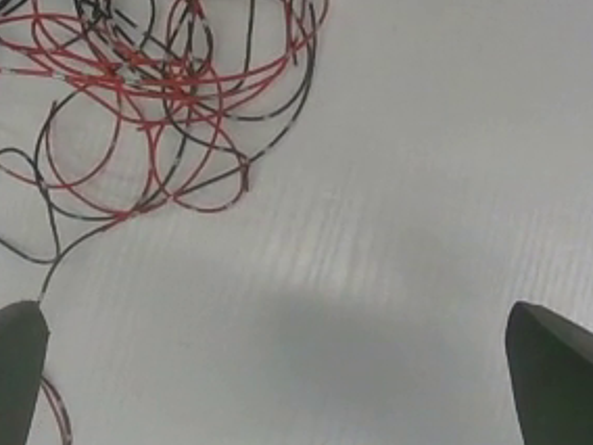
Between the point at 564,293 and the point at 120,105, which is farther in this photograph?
the point at 120,105

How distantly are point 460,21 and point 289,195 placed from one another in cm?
9.1

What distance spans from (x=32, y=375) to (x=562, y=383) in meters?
0.090

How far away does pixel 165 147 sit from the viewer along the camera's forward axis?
0.318 m

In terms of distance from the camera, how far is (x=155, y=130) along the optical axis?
319 mm

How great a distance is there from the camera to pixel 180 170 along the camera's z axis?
31.7 cm

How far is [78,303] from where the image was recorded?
1.046 ft

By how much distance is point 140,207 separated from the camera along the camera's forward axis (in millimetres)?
318

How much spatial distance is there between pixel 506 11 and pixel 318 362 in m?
0.148

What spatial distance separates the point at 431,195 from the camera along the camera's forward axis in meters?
0.304

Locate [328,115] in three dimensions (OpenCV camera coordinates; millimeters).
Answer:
(12, -40, 311)

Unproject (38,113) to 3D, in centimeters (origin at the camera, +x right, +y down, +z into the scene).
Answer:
(-10.4, -4.4, 32.6)

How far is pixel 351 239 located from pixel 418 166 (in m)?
0.037

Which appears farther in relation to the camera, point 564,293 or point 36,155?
point 36,155

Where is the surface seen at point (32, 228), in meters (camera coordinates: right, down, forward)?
(-0.106, 0.003, 0.323)

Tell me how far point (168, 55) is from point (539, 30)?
141mm

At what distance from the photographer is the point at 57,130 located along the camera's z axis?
324 mm

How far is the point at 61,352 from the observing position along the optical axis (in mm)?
319

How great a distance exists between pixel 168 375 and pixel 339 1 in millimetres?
158

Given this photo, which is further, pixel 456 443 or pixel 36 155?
pixel 36 155

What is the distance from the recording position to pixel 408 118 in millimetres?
307
